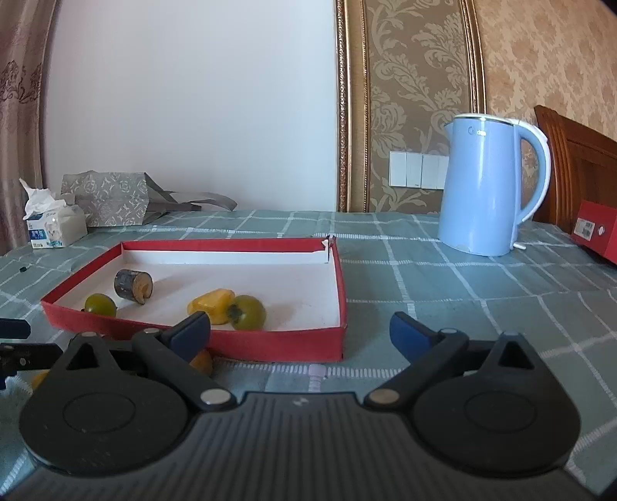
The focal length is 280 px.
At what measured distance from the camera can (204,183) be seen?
84.2 cm

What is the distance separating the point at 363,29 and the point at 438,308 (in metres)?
0.68

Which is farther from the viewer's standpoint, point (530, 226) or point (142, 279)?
point (530, 226)

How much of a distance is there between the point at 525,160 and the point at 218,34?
101.3 cm

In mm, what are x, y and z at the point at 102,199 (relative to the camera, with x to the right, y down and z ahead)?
(-458, -107, 552)

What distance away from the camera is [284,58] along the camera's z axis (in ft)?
2.29

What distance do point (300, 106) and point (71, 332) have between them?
0.75m

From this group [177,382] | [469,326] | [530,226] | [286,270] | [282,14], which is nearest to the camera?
[177,382]

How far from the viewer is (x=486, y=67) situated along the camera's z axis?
1.884ft

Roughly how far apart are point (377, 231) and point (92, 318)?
1.538ft

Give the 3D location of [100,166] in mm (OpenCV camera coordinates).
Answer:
(-740, -291, 858)

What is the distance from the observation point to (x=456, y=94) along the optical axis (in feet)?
1.97

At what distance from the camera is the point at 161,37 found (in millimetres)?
691

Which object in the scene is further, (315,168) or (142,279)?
(315,168)

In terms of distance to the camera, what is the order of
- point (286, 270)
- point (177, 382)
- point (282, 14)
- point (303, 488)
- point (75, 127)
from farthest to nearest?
point (75, 127), point (282, 14), point (286, 270), point (177, 382), point (303, 488)

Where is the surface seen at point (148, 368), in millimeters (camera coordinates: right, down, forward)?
(-44, 36, 71)

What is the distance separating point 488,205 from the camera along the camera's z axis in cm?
39.2

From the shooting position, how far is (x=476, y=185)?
0.40m

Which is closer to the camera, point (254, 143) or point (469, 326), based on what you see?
point (469, 326)

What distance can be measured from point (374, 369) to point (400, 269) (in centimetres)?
19.8

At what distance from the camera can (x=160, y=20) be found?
668 mm

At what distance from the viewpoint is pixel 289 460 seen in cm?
3.9

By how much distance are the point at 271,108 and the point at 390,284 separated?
63.2 centimetres
